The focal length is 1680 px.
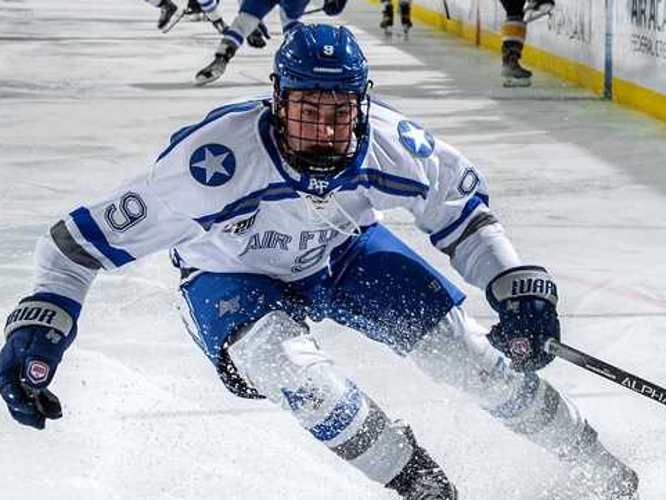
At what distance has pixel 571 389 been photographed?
3888mm

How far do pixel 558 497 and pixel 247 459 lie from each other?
0.67 meters

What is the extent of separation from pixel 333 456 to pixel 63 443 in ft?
1.92

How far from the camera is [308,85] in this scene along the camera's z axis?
273 centimetres

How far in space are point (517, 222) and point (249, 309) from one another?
10.1 feet

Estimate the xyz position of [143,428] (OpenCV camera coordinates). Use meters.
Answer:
(-0.41, 0.39, 3.65)

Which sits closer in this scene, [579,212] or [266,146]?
[266,146]

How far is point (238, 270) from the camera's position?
2.99 metres

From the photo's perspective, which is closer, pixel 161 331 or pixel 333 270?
pixel 333 270

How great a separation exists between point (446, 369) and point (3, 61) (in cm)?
853

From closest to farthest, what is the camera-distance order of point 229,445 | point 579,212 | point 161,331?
1. point 229,445
2. point 161,331
3. point 579,212

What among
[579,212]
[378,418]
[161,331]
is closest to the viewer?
[378,418]

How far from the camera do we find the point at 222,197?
2.82 m

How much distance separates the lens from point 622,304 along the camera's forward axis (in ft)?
15.3

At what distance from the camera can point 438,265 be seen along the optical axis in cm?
535

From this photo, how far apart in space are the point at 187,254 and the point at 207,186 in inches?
10.5

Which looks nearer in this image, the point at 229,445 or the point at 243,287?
the point at 243,287

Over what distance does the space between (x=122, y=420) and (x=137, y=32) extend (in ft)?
32.1

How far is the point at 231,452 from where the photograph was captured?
346 centimetres

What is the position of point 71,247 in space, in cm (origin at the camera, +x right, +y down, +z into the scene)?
(-44, 0, 285)

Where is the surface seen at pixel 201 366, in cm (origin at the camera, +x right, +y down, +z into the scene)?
(-32, 29, 414)

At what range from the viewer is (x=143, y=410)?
3792 millimetres

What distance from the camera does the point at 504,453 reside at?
336cm
